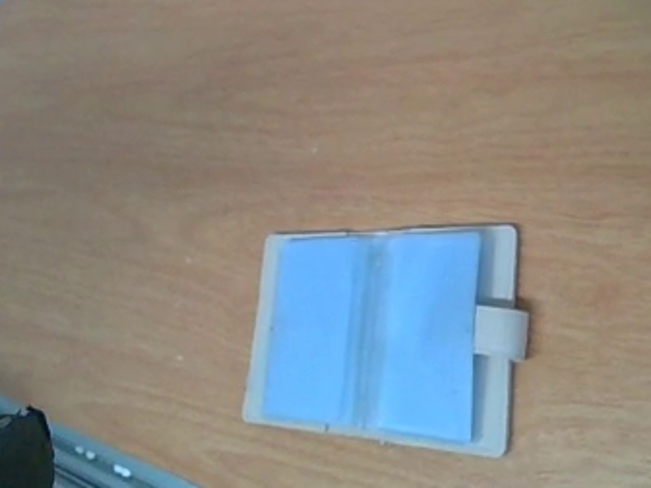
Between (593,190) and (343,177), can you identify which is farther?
(343,177)

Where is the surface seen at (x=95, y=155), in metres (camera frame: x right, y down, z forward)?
(-0.171, -0.067, 0.586)

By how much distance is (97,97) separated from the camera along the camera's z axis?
0.60 m

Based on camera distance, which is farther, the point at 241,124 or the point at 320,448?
the point at 241,124

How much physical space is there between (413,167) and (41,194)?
35.2 centimetres

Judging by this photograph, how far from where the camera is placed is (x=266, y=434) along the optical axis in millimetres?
426

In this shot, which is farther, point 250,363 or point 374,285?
point 250,363

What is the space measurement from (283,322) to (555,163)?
17.1 cm

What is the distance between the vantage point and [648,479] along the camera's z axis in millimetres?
296

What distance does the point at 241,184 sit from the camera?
0.48 metres

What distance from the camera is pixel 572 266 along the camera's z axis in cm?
33.0

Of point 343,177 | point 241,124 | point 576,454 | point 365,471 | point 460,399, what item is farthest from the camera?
point 241,124

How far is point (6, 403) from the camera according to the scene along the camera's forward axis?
0.59 metres

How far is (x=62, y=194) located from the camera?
0.60m

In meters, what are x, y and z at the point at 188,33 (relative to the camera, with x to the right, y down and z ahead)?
(-0.096, -0.150, 0.543)

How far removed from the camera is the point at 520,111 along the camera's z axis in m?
0.36

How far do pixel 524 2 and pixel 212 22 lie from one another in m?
0.24

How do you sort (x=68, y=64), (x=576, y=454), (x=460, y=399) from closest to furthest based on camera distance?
(x=576, y=454) < (x=460, y=399) < (x=68, y=64)

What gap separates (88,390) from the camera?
1.751 ft

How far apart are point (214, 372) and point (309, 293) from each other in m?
0.09

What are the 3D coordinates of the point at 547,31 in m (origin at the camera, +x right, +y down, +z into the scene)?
(0.109, -0.104, 0.359)

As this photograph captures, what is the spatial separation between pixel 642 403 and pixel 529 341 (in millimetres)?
55

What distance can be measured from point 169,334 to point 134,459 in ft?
0.26
